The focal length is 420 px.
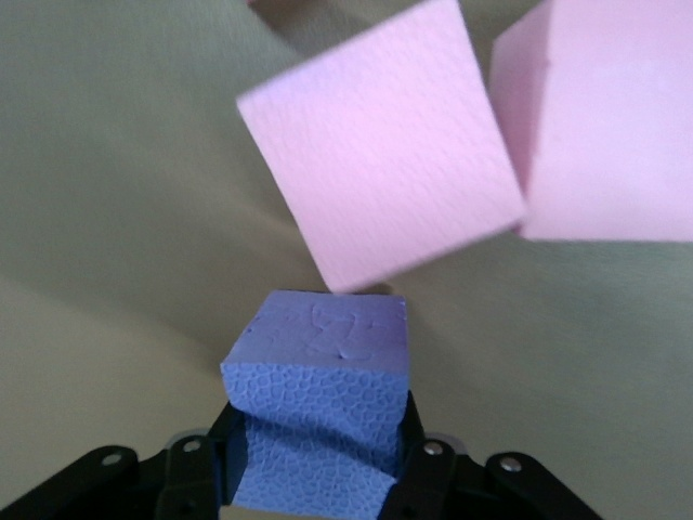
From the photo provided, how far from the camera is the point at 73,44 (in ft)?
0.548

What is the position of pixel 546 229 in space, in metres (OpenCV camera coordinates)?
(0.055, -0.010, 0.117)

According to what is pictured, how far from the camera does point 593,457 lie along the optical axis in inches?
8.22

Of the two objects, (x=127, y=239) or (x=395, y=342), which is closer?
(x=395, y=342)

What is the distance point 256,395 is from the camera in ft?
0.430

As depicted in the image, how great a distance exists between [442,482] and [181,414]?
0.167 m

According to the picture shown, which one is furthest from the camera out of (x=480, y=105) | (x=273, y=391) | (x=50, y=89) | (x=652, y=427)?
(x=652, y=427)

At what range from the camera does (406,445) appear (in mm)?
121

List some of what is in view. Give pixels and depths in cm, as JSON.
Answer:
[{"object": "purple block", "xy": [319, 428], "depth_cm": 13.2}, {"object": "tilted pink block", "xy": [379, 183], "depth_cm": 11.2}]

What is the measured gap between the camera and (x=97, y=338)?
0.686ft

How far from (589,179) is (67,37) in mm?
197

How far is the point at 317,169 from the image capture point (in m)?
0.112

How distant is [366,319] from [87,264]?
13.8 centimetres

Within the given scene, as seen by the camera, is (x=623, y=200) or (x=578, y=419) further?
(x=578, y=419)

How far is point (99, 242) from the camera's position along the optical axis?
7.58 inches

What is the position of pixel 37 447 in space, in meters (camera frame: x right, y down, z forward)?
(-0.176, 0.103, 0.234)

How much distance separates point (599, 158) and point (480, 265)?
0.259ft

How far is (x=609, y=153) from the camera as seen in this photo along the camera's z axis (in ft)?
0.358
